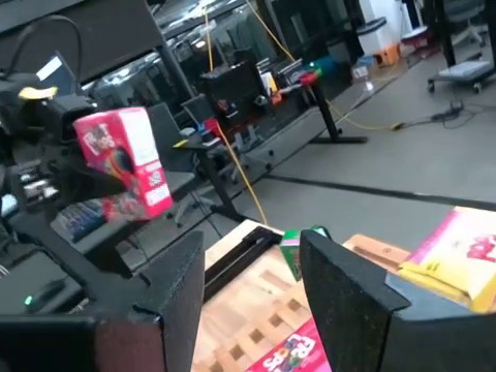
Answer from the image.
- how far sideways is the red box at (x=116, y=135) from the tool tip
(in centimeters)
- Should be 12.1 cm to the left.
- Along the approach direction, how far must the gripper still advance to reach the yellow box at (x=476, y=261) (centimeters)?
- Roughly 5.5 cm ahead of the tips.
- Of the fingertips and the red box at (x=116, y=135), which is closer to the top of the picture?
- The red box at (x=116, y=135) is closer to the top edge than the fingertips.
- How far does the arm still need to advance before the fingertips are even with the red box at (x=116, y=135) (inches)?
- The red box at (x=116, y=135): 9.4 in.
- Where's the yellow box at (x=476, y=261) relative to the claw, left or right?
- Right, I think.
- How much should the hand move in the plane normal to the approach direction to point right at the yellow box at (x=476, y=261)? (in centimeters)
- The gripper should go 12.4 cm to the right and 4.4 cm down.
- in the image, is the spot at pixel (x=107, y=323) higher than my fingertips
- No.
